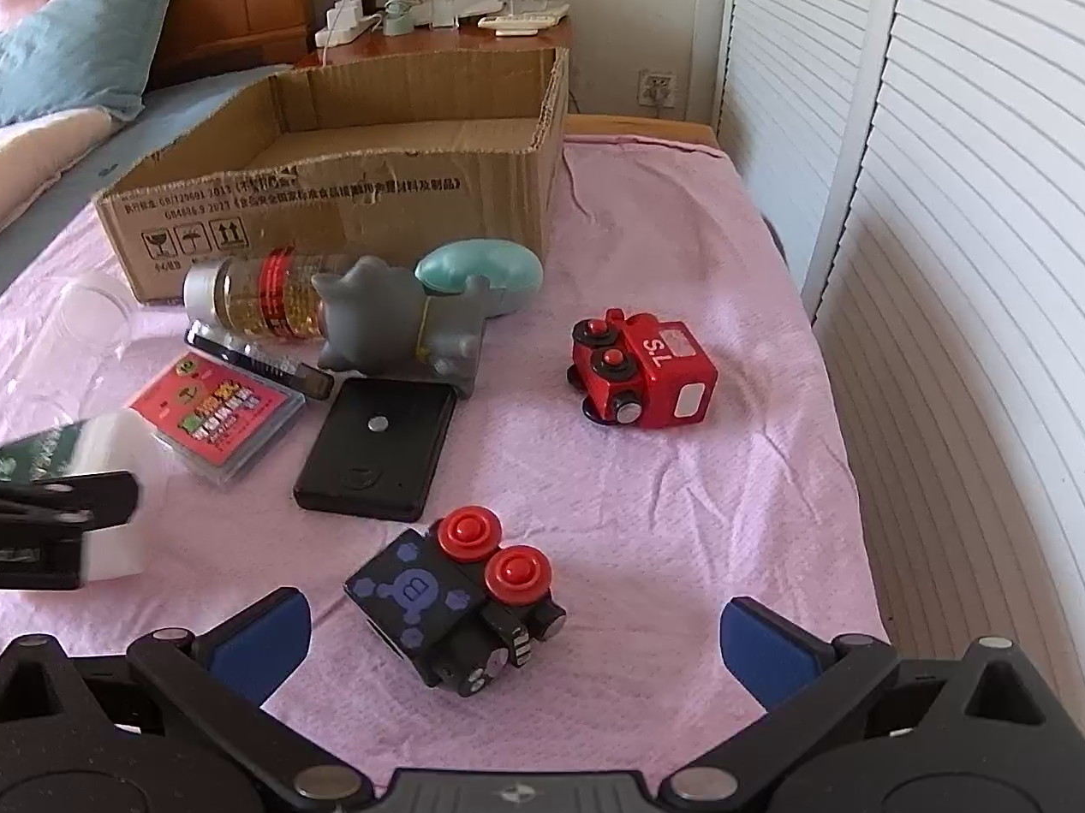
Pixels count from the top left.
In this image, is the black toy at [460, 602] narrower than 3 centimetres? No
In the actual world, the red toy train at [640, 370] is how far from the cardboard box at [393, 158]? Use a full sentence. The distance separating the red toy train at [640, 370] and the cardboard box at [393, 158] is roughly 14.6 centimetres.
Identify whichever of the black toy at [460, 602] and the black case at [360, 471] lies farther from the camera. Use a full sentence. Between the black case at [360, 471] and the black toy at [460, 602], the one that lies farther from the camera is the black case.
